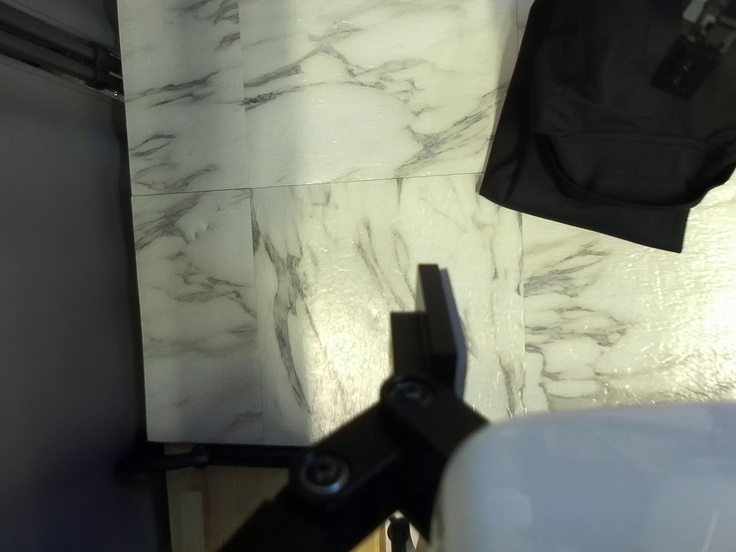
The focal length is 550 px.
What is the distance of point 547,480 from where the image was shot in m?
0.068

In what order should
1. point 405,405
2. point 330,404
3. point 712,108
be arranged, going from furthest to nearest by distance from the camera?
1. point 330,404
2. point 712,108
3. point 405,405

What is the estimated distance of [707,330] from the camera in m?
0.555

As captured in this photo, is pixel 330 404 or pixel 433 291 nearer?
pixel 433 291

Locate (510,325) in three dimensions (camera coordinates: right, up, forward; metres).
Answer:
(0.155, -0.054, 0.597)

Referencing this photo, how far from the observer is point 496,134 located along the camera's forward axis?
582 millimetres

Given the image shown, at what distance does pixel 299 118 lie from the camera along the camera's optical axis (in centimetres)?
63.4

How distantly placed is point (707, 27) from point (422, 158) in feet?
0.994

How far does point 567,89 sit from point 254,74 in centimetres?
34.4

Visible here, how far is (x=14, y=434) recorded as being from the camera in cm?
53.2

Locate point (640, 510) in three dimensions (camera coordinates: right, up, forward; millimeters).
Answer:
(31, -27, 63)

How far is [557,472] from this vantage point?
2.69 inches

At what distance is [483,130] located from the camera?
1.941 ft

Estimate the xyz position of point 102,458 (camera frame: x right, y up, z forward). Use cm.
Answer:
(-31.1, -21.4, 64.4)

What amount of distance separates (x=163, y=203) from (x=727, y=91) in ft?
2.016

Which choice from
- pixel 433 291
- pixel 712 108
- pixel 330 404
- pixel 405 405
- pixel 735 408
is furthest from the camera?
pixel 330 404

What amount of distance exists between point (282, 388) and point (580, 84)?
463 mm

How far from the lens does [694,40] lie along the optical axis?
362mm

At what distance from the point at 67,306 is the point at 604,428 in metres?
0.636

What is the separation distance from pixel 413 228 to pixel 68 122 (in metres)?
0.398

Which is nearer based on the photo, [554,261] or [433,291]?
[433,291]

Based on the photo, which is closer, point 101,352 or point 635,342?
point 635,342

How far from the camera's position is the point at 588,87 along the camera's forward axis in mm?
551
